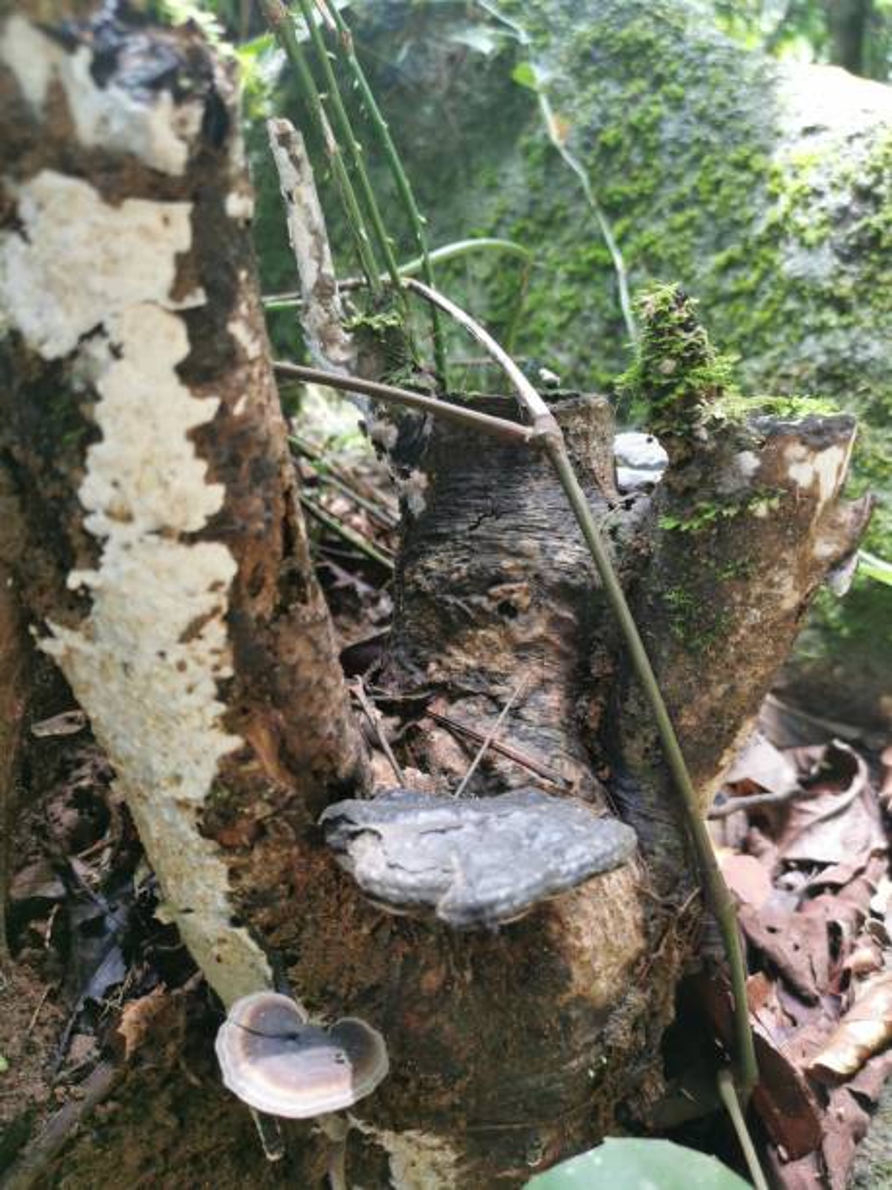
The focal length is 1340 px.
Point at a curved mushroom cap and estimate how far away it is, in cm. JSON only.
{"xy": [473, 852], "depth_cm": 39.8}
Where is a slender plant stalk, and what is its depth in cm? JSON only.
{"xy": [646, 677], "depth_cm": 48.8}
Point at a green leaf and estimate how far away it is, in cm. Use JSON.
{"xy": [640, 1169], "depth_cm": 42.2}
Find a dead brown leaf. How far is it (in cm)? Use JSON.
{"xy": [791, 945], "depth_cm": 61.3}
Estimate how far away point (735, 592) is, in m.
0.49
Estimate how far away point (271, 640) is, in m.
0.42
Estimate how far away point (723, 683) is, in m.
0.50
